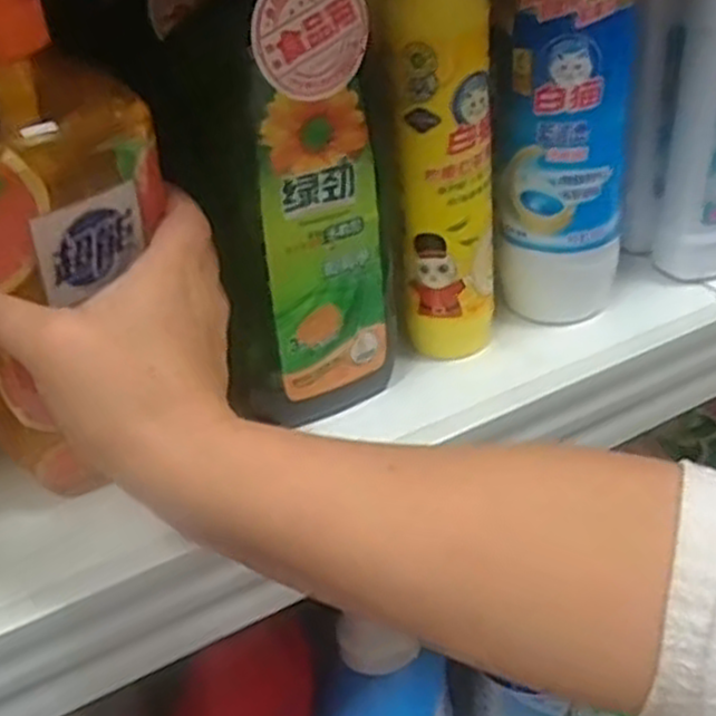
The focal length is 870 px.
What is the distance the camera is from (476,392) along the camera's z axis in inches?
19.70

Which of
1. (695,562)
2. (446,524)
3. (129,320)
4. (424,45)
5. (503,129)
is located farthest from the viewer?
(503,129)

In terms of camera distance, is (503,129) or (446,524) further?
(503,129)

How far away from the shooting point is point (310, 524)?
307mm

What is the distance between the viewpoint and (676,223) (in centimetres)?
55.6

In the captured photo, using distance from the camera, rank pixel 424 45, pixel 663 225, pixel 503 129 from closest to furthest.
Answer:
pixel 424 45 → pixel 503 129 → pixel 663 225

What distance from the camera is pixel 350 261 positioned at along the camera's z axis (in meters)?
0.44

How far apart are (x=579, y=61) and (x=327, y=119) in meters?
0.14

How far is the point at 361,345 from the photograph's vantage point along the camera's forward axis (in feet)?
1.51

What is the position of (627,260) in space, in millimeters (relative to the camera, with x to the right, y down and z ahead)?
(187, -68, 597)

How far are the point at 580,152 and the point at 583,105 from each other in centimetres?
2.8

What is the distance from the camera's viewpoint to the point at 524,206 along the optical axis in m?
0.49

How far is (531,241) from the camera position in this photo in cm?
49.8

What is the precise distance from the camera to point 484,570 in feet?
0.97

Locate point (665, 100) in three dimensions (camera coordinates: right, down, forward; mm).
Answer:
(192, -160, 532)

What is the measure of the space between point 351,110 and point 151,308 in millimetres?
135

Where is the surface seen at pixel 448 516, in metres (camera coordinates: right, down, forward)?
(0.031, 0.055, 0.300)

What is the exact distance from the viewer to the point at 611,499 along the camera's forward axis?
0.944 ft

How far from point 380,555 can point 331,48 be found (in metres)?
0.22

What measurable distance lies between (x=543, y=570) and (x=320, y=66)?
23.2 centimetres

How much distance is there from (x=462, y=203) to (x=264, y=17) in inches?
5.88

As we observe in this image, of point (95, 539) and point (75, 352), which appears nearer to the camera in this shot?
point (75, 352)

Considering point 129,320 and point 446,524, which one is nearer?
point 446,524
